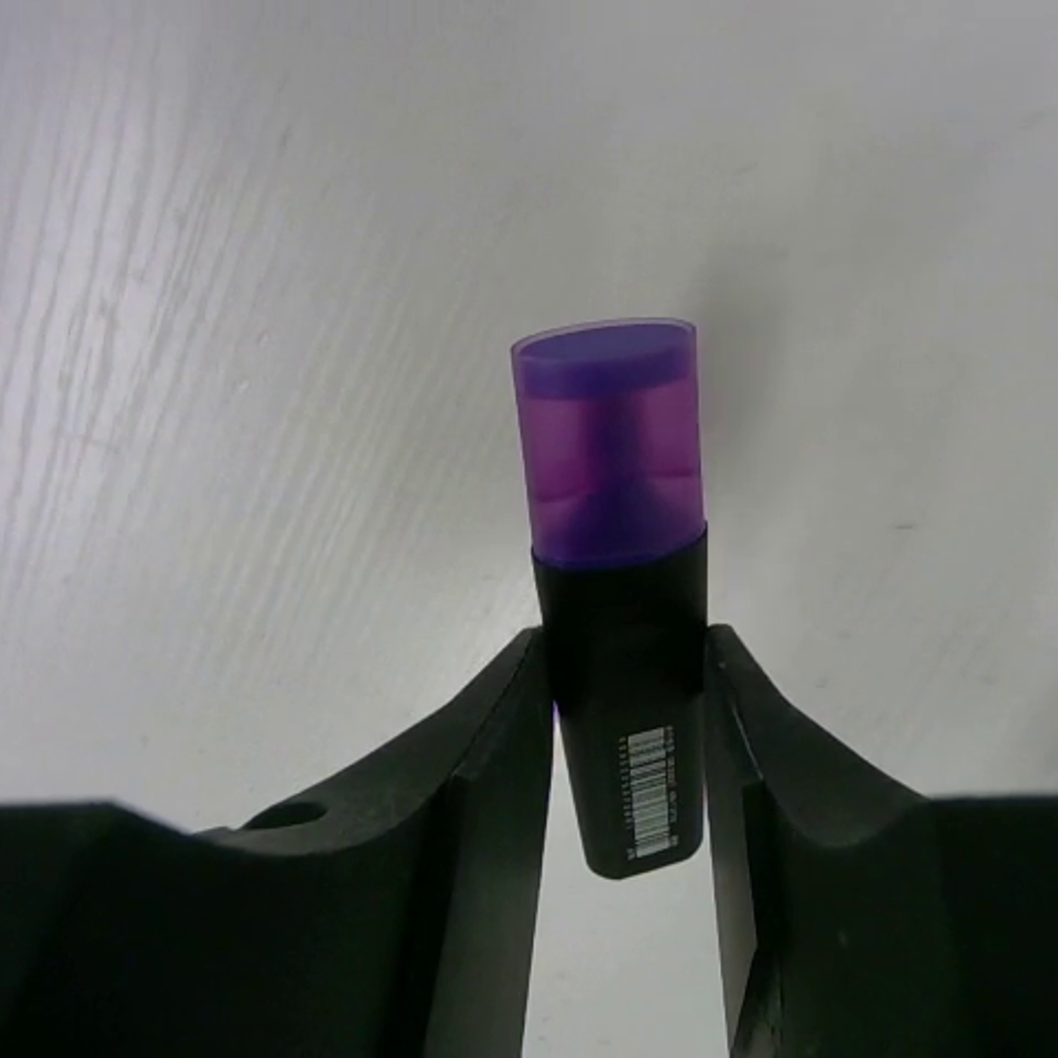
The black marker is roughly 25 mm across.
The black marker lies at roughly 116 mm from the camera.
